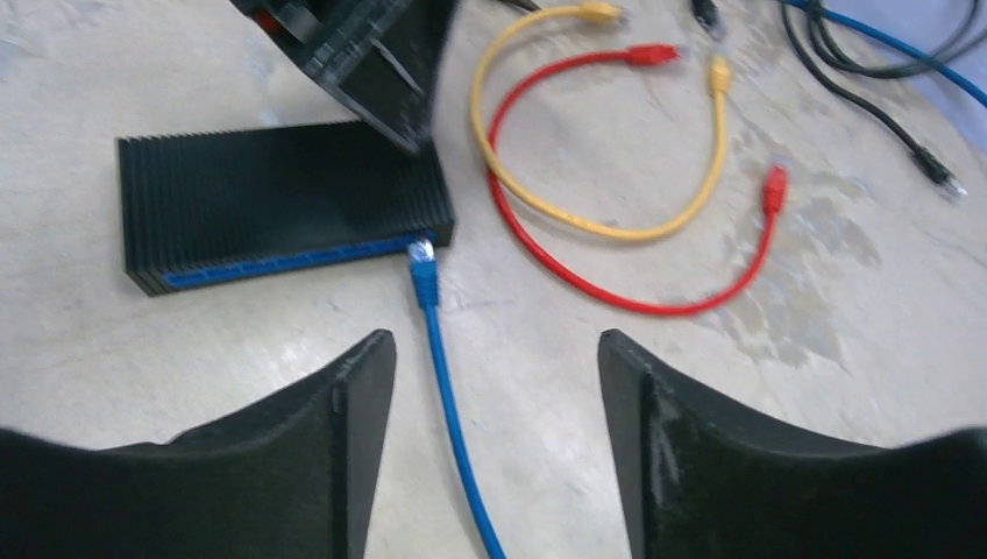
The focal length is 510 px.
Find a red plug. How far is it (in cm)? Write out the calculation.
Location: (655, 52)
Endpoints: (626, 56), (678, 51)
Size in pixels = √((678 − 626)² + (56 − 51)²) = 52 px
Actual size ≈ 3.7 cm
Distance = focal length × actual size / size in pixels = 510 × 3.7 / 52 = 36.3 cm
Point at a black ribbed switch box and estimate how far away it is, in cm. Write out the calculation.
Location: (251, 203)
Endpoints: (122, 217), (447, 194)
Size in pixels = √((447 − 122)² + (217 − 194)²) = 326 px
Actual size ≈ 13.9 cm
Distance = focal length × actual size / size in pixels = 510 × 13.9 / 326 = 21.7 cm
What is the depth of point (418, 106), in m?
0.220
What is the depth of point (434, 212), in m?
0.240
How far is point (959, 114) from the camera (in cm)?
41.1
